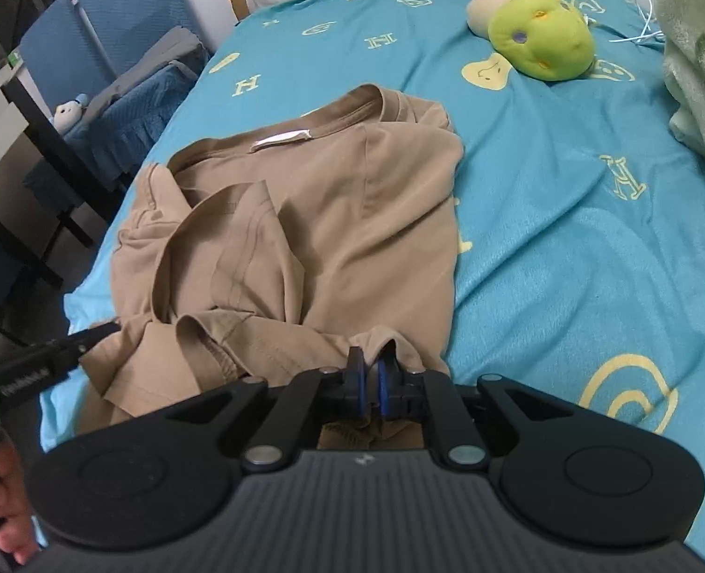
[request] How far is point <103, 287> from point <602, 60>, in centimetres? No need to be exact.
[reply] That's roughly 62 cm.
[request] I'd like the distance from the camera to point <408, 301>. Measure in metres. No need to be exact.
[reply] Close to 0.18 m.
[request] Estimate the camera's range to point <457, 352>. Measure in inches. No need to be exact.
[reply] Maybe 6 in.
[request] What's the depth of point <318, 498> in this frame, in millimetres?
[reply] 47 mm from the camera.
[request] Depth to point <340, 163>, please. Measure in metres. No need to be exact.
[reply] The depth is 0.20 m.
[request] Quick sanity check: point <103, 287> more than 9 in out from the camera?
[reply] Yes
